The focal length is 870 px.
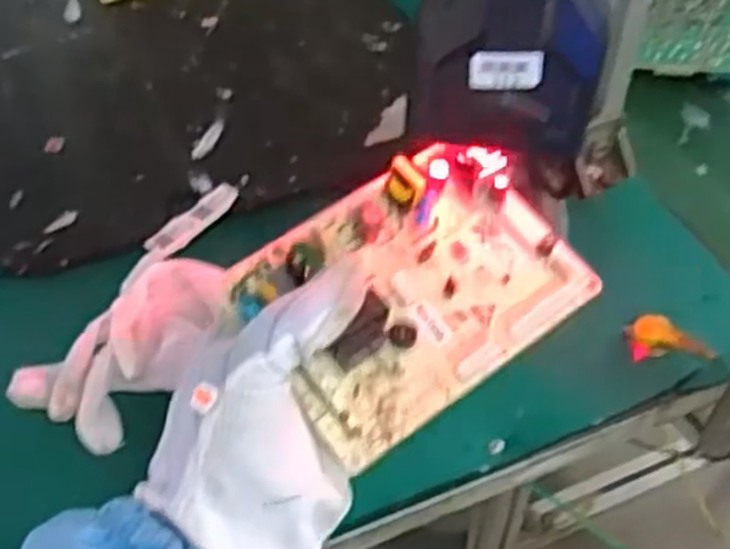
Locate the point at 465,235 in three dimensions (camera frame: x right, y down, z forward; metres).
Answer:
(0.044, -0.017, 0.388)

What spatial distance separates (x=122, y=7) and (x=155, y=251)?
0.290 meters

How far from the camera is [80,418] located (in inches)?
16.33

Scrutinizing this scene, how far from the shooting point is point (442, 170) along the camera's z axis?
390 mm

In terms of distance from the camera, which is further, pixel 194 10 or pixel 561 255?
pixel 194 10

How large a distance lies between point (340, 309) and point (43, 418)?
0.188 meters

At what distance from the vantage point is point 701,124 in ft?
1.870

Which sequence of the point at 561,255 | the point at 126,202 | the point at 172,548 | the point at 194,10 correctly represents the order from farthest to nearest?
the point at 194,10 > the point at 126,202 > the point at 561,255 > the point at 172,548

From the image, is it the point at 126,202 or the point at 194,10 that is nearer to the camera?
the point at 126,202

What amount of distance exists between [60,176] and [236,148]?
0.367ft

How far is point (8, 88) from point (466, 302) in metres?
0.406

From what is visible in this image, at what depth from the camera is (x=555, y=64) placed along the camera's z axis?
32.4 centimetres

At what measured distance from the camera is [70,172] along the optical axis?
536 mm

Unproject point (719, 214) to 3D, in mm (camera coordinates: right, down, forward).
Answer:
(207, -35, 514)

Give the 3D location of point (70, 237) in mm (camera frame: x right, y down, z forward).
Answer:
(-174, -22, 502)

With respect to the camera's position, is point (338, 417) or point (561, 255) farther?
point (561, 255)

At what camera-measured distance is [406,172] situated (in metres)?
0.377

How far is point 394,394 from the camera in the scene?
0.351 meters

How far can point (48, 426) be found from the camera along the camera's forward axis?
1.377 feet

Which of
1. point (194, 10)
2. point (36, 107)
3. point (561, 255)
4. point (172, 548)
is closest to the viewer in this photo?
point (172, 548)

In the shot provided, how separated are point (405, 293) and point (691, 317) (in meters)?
0.181

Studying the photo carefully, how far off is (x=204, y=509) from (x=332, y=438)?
6.3cm

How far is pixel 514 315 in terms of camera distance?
1.221ft
